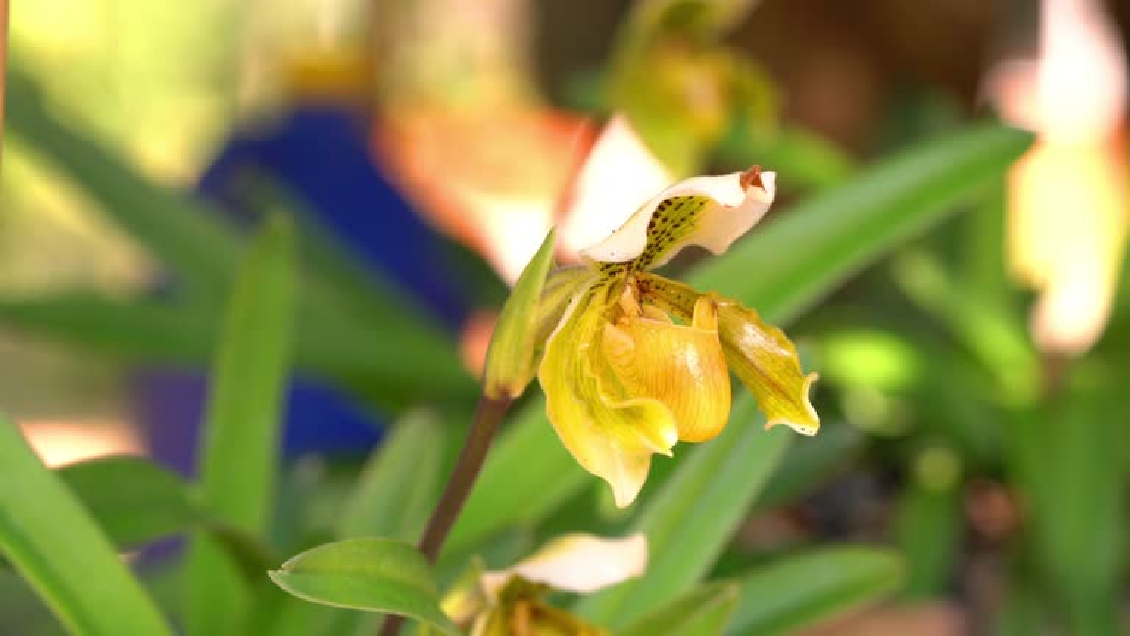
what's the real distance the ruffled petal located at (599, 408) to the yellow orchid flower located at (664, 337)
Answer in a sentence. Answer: I'd say 2.3 centimeters.
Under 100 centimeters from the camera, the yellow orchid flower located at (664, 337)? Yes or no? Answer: yes
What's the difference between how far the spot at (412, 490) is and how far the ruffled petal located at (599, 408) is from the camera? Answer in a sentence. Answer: The spot at (412, 490) is farther by 26.2 centimeters.
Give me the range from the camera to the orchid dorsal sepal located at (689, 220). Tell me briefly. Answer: Approximately 50.3 centimeters.
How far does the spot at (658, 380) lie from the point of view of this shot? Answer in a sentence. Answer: That's 48.3 centimeters.
